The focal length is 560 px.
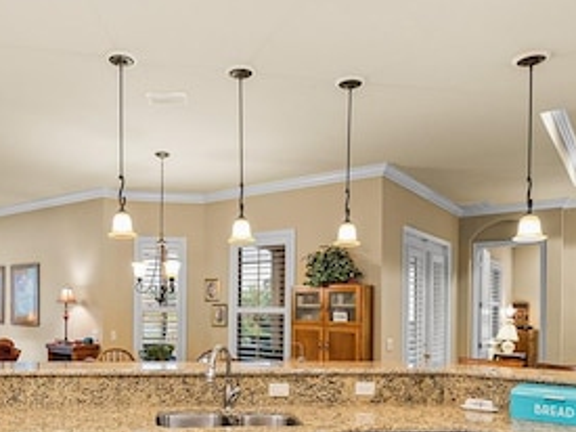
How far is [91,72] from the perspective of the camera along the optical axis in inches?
145

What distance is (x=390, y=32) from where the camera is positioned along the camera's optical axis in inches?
132

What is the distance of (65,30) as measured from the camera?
123 inches

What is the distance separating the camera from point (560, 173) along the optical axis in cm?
641

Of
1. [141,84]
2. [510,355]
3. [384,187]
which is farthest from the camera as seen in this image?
[384,187]

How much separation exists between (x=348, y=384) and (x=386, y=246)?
2815 millimetres

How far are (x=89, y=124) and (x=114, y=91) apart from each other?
2.70 feet

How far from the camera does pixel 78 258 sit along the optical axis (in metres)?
7.29

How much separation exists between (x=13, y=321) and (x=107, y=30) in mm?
6291

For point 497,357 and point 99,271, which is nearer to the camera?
point 497,357

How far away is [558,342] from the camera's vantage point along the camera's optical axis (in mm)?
7688

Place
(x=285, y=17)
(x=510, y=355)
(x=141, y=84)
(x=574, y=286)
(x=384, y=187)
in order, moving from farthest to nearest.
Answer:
(x=574, y=286)
(x=384, y=187)
(x=510, y=355)
(x=141, y=84)
(x=285, y=17)

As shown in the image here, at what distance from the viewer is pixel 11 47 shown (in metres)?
3.29

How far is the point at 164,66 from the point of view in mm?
3646

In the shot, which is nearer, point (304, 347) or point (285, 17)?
point (285, 17)

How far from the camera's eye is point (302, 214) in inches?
259

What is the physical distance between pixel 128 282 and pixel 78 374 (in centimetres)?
433

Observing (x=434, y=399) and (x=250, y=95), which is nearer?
(x=434, y=399)

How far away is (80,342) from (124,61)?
4521 mm

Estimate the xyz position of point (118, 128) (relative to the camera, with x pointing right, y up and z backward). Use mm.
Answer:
(-1472, 703, -4806)

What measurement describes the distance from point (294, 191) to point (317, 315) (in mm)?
1530

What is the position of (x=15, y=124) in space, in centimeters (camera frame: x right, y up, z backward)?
(-232, 74, -466)

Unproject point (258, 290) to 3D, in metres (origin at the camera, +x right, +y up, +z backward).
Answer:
(-0.39, -0.94, -6.74)
